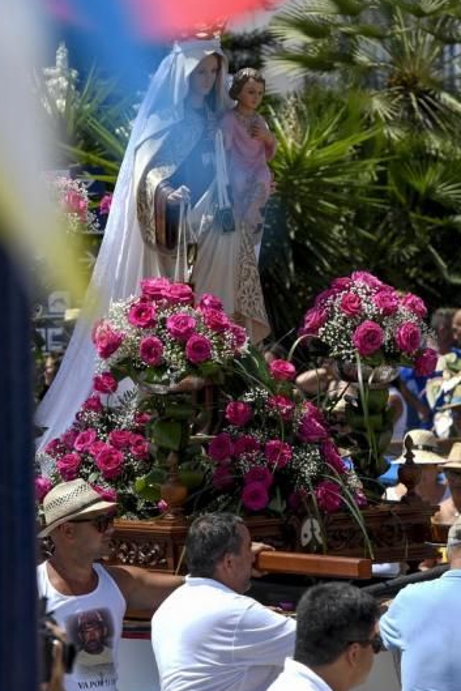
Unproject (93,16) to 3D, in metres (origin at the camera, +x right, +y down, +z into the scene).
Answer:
(-0.24, -0.57, 6.19)

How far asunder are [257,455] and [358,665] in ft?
15.2

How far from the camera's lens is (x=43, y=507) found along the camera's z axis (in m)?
12.3

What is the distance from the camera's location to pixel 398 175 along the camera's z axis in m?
32.7

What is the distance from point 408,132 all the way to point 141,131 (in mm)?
18116

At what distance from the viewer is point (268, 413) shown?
1451 centimetres

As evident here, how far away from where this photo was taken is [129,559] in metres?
14.0

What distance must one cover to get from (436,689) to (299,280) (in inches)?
754

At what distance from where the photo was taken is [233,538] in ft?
37.0

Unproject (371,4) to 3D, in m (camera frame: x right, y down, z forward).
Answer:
(1.41, -3.41, 35.62)

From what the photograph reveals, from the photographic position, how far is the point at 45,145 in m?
5.08

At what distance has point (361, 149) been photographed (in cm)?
3314

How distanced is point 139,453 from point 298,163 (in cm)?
1532

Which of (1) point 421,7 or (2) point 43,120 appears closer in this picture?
(2) point 43,120

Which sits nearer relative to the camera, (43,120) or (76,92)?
(43,120)

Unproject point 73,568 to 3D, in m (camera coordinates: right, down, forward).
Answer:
(-0.53, 0.75, 12.00)

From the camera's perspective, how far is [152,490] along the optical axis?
561 inches

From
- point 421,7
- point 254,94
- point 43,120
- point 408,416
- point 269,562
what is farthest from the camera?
point 421,7

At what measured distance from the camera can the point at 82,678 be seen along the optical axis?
11520 mm

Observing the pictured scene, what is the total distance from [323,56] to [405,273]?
3.30 metres

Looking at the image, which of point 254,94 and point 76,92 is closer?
point 254,94

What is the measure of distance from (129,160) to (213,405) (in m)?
1.96

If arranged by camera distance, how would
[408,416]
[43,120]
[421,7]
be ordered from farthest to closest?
[421,7] → [408,416] → [43,120]
